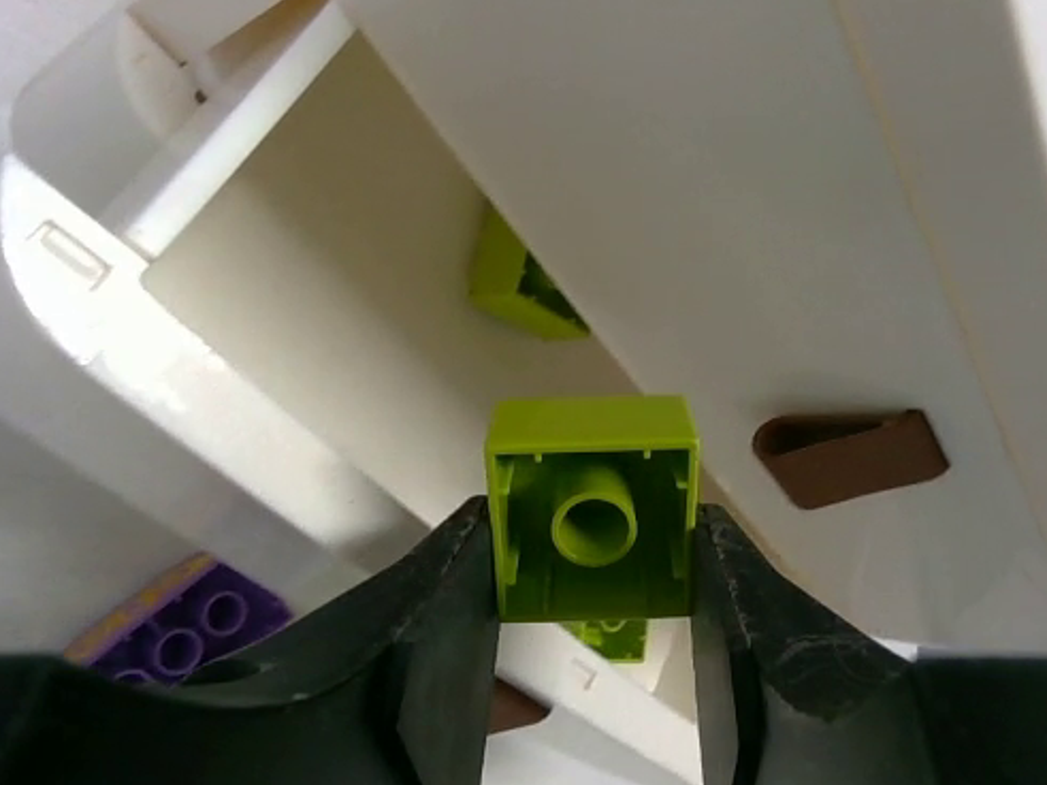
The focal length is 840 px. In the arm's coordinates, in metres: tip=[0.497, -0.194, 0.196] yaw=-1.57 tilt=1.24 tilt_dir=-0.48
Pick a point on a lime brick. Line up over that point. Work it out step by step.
Lime brick: at (596, 508)
Spot straight below the gripper: (597, 520)
Error right in the image ≈ -0.005 m
Error up in the image ≈ 0.002 m
Image right, in the arm's axes = (cos(yaw), sin(yaw)) = (cos(-1.57), sin(-1.57)) = (0.001, -1.000)
Image up, in the arm's axes = (-sin(yaw), cos(yaw)) = (1.000, 0.001)
Move = error right × image right + error up × image up = -0.005 × (0.001, -1.000) + 0.002 × (1.000, 0.001) = (0.002, 0.005) m
Goal = tip + move = (0.497, -0.194) + (0.002, 0.005) = (0.499, -0.189) m
Length of the move = √(0.002² + 0.005²) = 0.005 m
Lined up already (within 0.02 m)? 0.005 < 0.02, so yes
